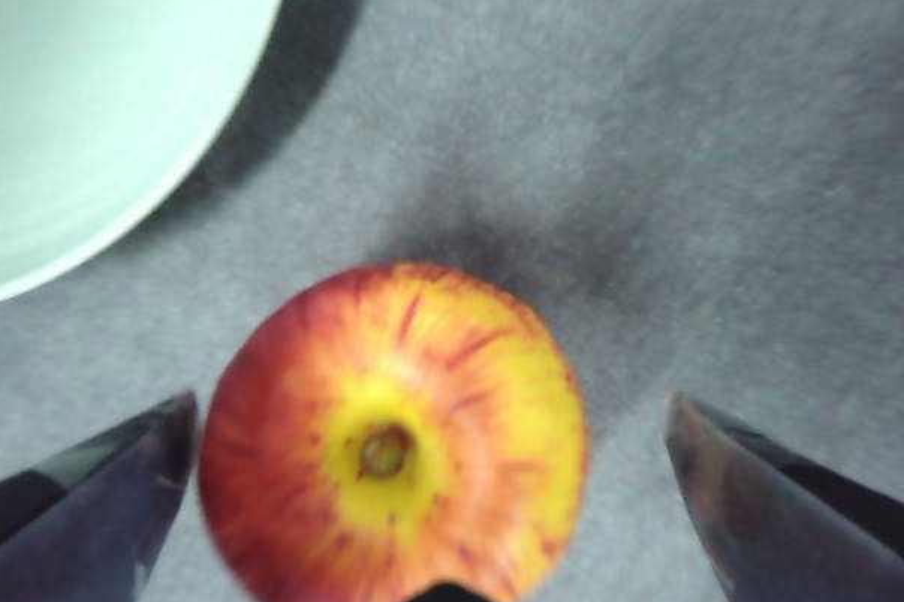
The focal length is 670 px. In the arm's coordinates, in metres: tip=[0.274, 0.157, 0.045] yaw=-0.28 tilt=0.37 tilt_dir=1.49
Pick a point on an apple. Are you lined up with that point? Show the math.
Apple: at (395, 445)
Going straight down, the gripper lands at: (436, 409)
Offset right in the image ≈ -0.005 m
Offset up in the image ≈ -0.003 m
Image right, in the arm's axes = (cos(yaw), sin(yaw)) = (cos(-0.28), sin(-0.28)) = (0.961, -0.276)
Image up, in the arm's axes = (-sin(yaw), cos(yaw)) = (0.276, 0.961)
Move = offset right × image right + offset up × image up = -0.005 × (0.961, -0.276) + (-0.003) × (0.276, 0.961) = (-0.006, -0.002) m
New position = tip + move = (0.274, 0.157) + (-0.006, -0.002) = (0.268, 0.155) m
Distance to move = √((-0.006)² + (-0.002)²) = 0.006 m
Lined up (within 0.02 m)? 0.006 < 0.02, so yes
